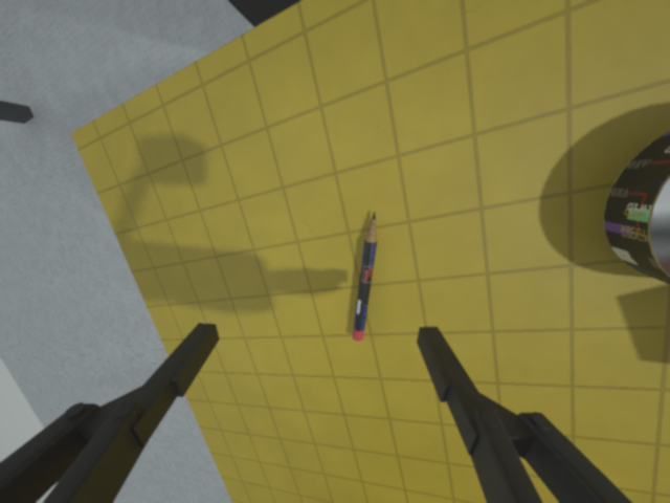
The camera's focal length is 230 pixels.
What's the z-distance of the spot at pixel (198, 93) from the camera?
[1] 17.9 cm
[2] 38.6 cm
[1]
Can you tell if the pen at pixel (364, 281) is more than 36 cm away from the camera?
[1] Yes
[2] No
[2]
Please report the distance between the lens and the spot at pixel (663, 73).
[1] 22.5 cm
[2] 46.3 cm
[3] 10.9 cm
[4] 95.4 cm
[3]
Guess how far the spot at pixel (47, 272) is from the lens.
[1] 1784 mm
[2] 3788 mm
[1]
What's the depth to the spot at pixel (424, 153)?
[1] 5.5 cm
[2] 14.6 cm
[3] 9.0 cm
[2]
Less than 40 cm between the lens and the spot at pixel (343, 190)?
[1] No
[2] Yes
[2]
